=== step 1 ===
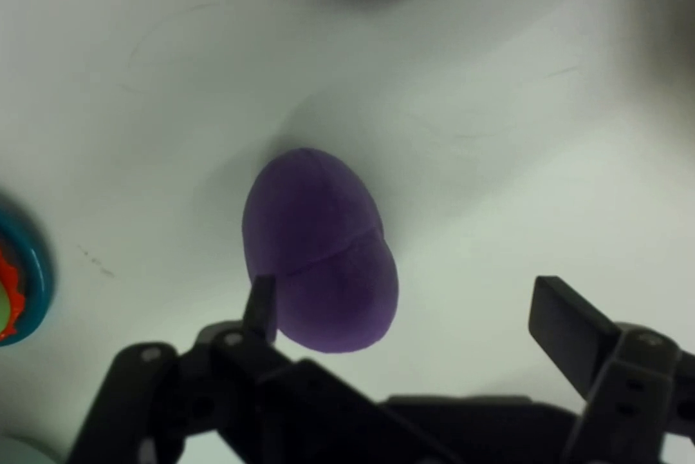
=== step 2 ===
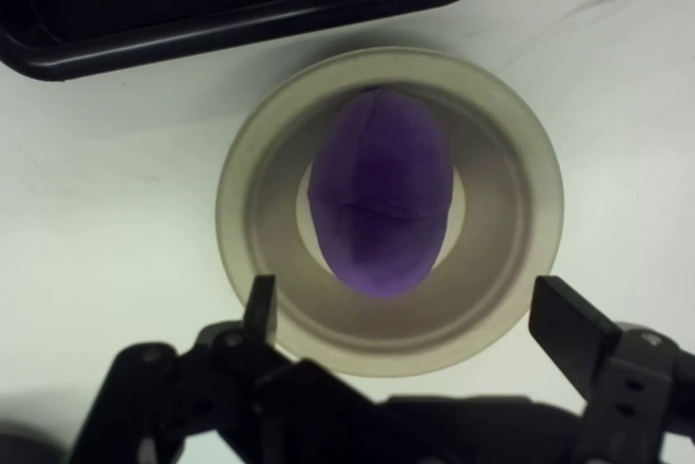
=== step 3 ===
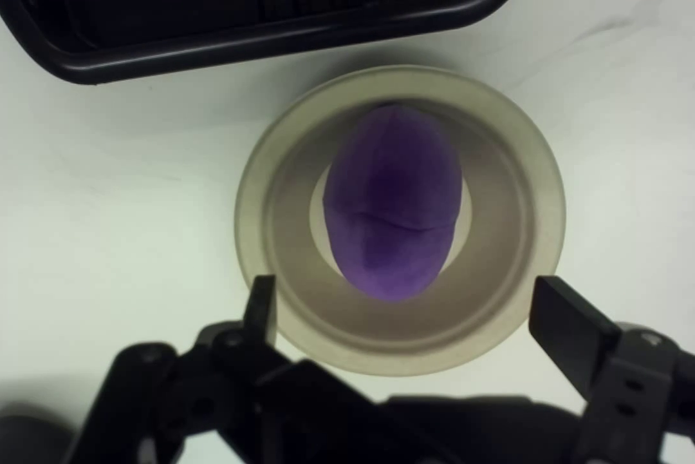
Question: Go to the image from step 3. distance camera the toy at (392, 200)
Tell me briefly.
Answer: Estimated at 18.9 cm.

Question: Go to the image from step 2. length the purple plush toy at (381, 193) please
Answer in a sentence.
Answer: It measures roughly 8.5 cm.

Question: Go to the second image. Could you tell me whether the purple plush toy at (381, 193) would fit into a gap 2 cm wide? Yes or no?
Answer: No

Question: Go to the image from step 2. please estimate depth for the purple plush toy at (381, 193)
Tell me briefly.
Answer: About 18.0 cm from the camera.

